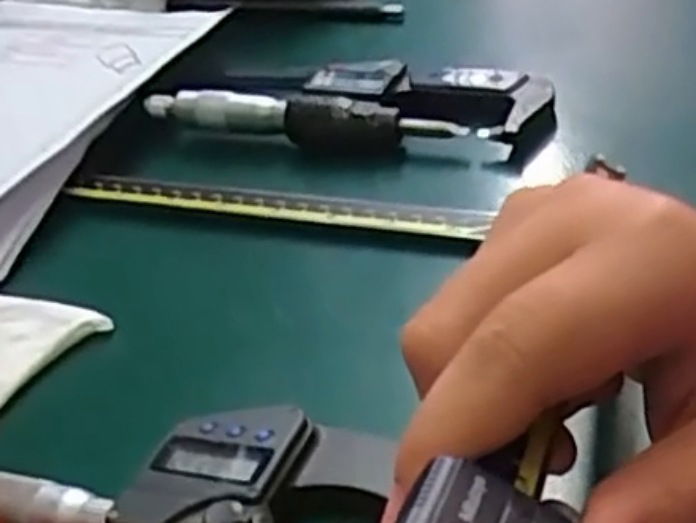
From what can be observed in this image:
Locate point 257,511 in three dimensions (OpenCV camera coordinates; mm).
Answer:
(-25, 70, 269)

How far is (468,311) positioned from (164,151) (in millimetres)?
299

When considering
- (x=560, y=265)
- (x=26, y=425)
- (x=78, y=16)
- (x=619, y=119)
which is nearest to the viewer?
(x=560, y=265)

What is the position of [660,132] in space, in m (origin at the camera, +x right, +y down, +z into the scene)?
(0.296, -0.122, 0.907)

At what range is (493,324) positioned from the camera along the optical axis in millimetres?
174

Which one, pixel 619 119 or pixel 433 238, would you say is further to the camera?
pixel 619 119

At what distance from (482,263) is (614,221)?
0.027 m

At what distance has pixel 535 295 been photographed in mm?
173

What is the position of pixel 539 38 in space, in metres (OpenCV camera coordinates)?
(0.149, -0.169, 0.754)

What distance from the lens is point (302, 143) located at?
1.442 feet

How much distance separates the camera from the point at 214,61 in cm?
48.6

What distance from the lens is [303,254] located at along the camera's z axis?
38.7 cm

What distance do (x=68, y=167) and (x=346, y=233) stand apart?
0.427 ft

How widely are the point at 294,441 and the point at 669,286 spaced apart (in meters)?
0.144

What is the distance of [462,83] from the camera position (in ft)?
1.462

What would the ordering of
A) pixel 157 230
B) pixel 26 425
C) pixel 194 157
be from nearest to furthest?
1. pixel 26 425
2. pixel 157 230
3. pixel 194 157

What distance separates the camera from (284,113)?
43.7 centimetres

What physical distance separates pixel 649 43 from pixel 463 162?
478 mm

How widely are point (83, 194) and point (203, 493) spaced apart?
0.204 meters

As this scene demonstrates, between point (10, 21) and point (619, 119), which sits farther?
point (619, 119)

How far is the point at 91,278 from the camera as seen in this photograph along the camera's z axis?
391mm

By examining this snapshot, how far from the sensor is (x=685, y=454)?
6.91 inches

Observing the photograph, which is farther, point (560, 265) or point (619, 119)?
point (619, 119)
